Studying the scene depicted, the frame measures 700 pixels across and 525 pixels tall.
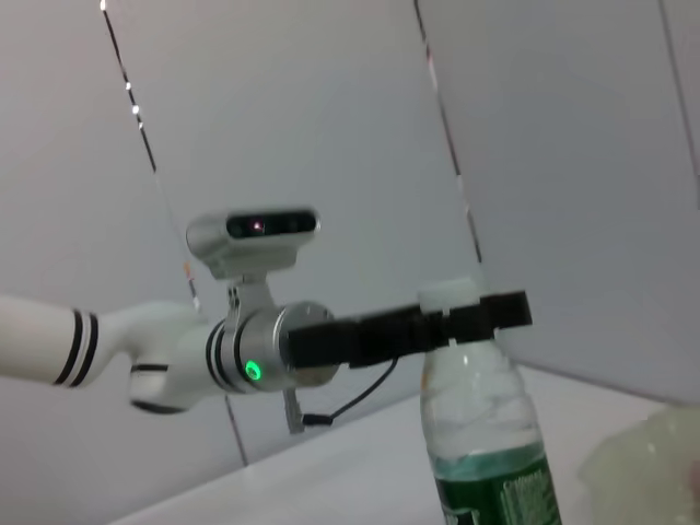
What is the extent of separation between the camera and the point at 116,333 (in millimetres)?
559

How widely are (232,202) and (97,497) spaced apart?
1.330 ft

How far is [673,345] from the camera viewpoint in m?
0.686

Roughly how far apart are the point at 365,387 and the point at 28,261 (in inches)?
18.60

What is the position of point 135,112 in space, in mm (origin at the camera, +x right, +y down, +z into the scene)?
(-280, -192, 841)

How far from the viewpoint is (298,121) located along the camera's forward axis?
0.901m

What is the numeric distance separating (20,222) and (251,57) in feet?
1.161

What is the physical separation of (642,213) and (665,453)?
0.249 metres

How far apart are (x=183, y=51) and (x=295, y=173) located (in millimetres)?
208

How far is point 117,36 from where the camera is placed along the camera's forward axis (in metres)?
0.829

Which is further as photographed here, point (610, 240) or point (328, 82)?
point (328, 82)

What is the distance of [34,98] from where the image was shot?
2.641 ft

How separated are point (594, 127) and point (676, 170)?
0.106 meters

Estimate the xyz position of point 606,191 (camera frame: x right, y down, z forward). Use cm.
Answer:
(26.4, -7.6, 70.7)

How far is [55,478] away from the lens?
2.671 feet

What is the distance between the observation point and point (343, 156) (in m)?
0.924

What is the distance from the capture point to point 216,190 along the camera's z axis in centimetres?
87.5

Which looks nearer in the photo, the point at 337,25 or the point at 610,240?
the point at 610,240

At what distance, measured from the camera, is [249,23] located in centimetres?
87.3

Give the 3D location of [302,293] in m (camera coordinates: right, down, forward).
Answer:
(-0.077, 0.041, 0.920)

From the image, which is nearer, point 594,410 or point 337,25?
point 594,410
